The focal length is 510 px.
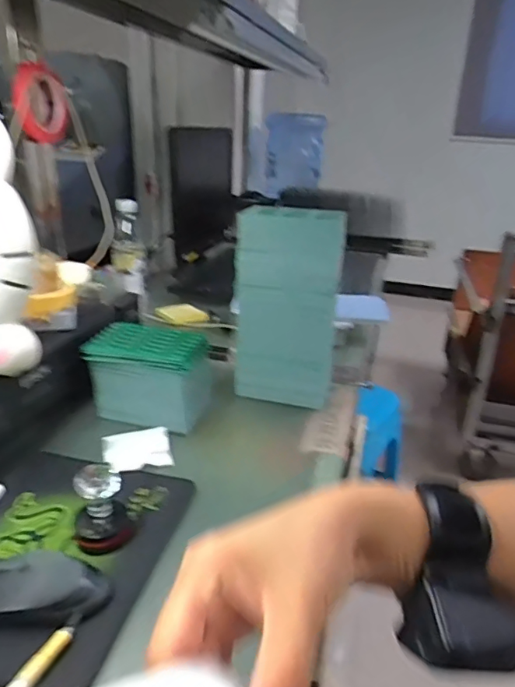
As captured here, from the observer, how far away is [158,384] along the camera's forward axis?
0.644 metres

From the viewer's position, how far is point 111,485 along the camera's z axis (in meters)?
0.480

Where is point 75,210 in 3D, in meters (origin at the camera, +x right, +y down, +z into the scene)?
(-0.577, -0.420, 1.612)

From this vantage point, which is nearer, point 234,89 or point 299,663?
point 299,663

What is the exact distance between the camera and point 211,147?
1.479 meters

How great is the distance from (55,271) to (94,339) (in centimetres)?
11.1

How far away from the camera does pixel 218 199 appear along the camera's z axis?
5.121 feet

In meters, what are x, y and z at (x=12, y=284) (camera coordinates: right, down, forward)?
(-0.240, -0.058, 0.500)

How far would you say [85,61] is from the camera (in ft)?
5.638

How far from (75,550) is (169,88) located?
1.614 m

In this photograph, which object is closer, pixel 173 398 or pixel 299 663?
pixel 299 663

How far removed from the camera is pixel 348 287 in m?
1.297

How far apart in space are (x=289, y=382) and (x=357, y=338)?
30.5 cm

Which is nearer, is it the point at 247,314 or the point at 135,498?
the point at 135,498

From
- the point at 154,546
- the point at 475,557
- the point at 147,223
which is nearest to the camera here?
the point at 475,557

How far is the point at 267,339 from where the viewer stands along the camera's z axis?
28.15 inches

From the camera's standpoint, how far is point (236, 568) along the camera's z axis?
22.2 cm

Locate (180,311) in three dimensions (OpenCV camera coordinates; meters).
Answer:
(-0.160, -0.066, 1.061)

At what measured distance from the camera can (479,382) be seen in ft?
5.070

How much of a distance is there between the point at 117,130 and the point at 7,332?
1517 mm

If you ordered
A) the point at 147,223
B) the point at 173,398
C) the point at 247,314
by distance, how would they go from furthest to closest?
the point at 147,223 > the point at 247,314 > the point at 173,398

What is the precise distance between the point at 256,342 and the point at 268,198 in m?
1.242

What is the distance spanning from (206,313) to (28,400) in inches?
19.95
